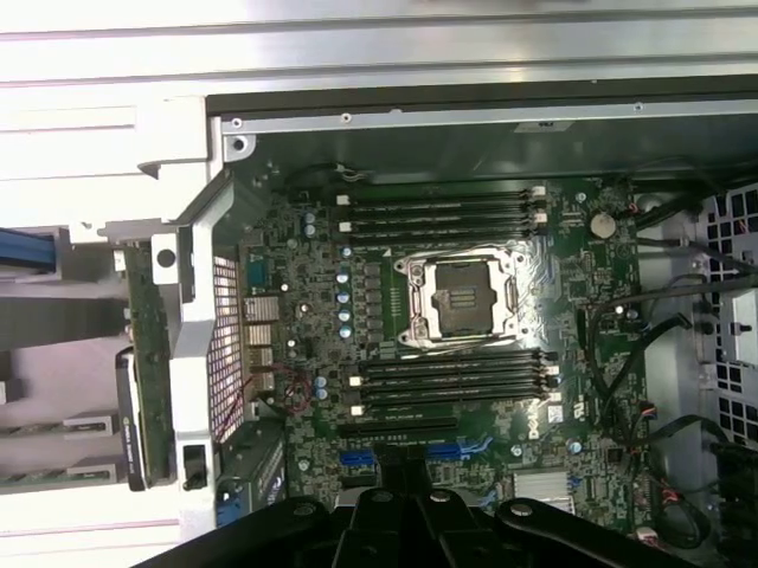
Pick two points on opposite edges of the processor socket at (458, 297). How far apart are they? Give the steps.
True size ≈ 8.3 cm
Opposite edges: (410, 302), (516, 292)
Apparent size = √((516 - 410)² + (302 - 292)²) = 106 px
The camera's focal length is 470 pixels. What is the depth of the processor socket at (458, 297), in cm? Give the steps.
Distance from the camera = focal length × true size / apparent size = 470 × 8.3 / 106 = 36.8 cm
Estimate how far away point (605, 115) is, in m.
0.22
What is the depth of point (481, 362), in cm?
36.0
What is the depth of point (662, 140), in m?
0.27
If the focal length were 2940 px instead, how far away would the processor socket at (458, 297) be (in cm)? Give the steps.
Distance from the camera = focal length × true size / apparent size = 2940 × 8.3 / 106 = 230.2 cm
